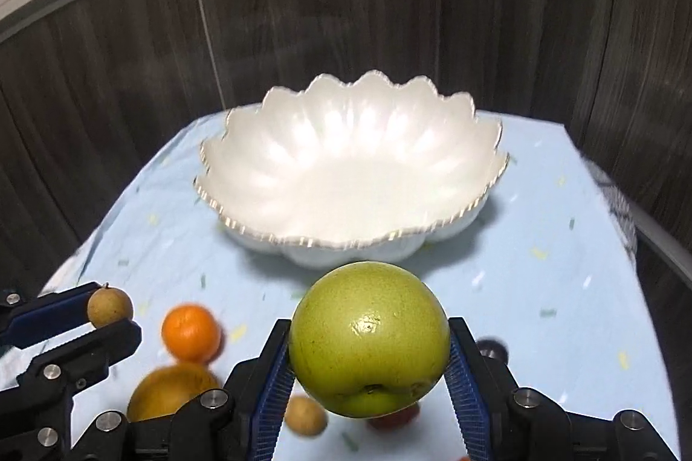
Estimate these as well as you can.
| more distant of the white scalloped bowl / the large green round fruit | the white scalloped bowl |
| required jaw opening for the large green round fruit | 4.4 cm |
